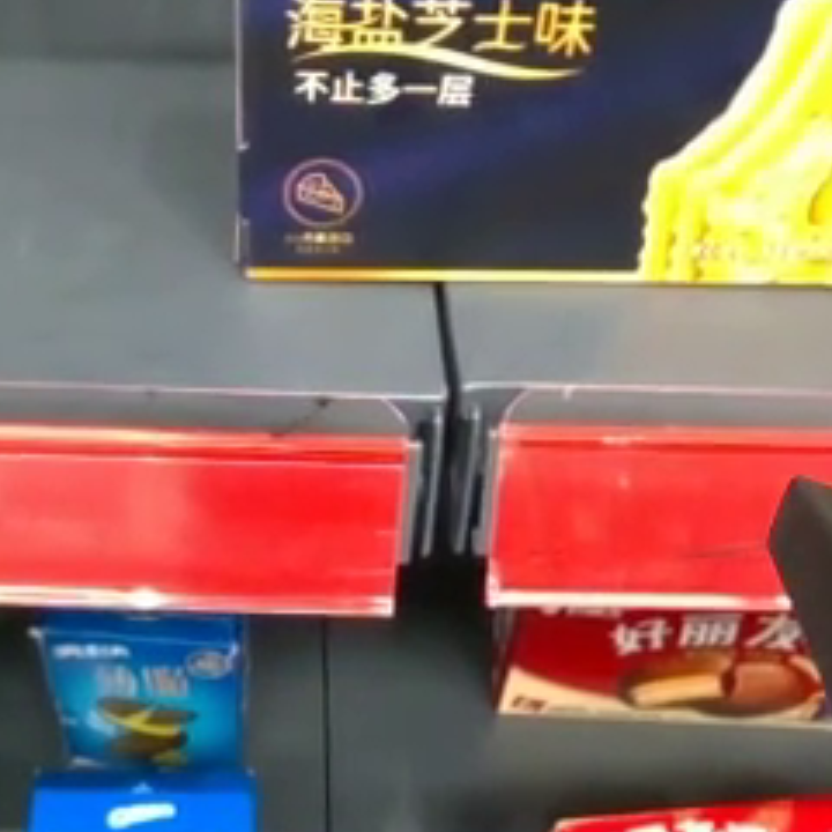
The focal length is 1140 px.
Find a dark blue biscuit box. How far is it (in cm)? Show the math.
Position in the image: (143, 667)
Endpoints: (53, 689), (244, 689)
Apparent size = 244 − 53 = 191 px
Actual size ≈ 9.3 cm
Distance from the camera = focal length × actual size / apparent size = 1140 × 9.3 / 191 = 55.5 cm
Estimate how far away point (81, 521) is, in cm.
24.1
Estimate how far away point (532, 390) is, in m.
0.229
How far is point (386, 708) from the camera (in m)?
0.632
